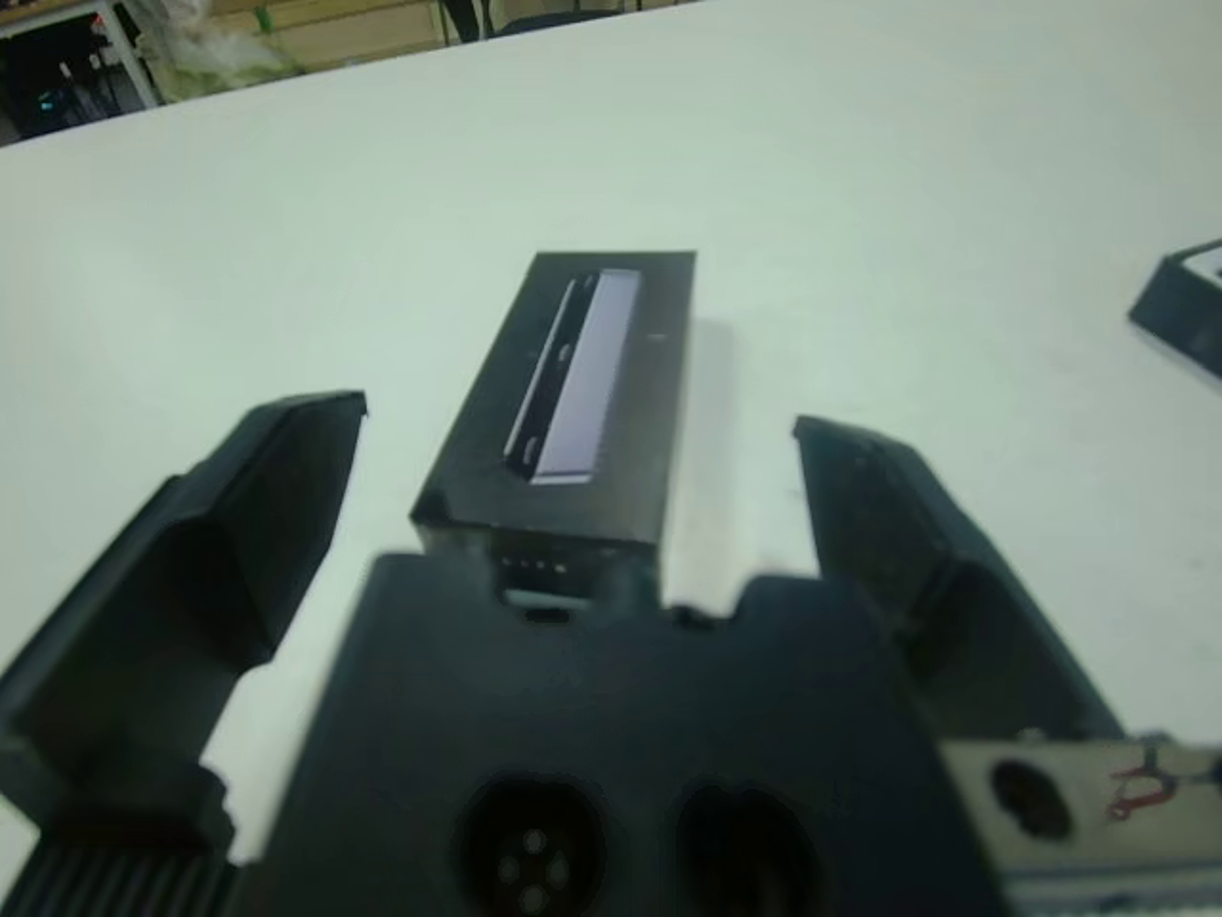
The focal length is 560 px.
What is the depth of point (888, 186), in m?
0.251
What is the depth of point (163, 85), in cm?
221.7
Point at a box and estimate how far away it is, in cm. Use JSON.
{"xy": [548, 478], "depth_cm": 12.7}
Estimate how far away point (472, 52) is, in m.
0.499
